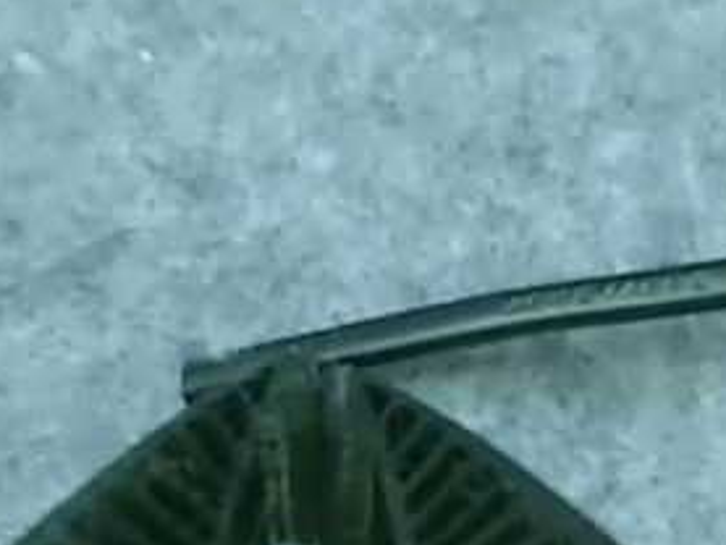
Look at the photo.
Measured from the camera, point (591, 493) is 12.8 cm away.
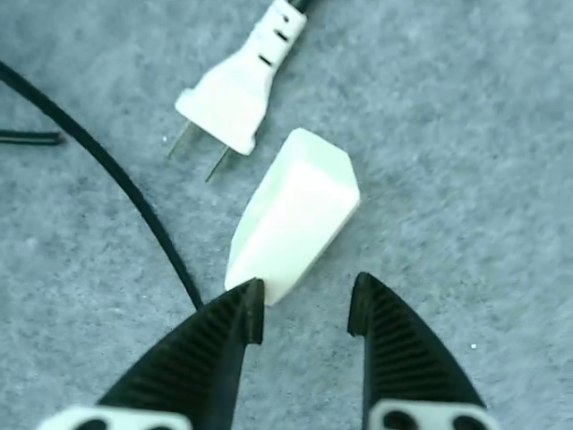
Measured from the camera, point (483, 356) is 19.4 cm away.
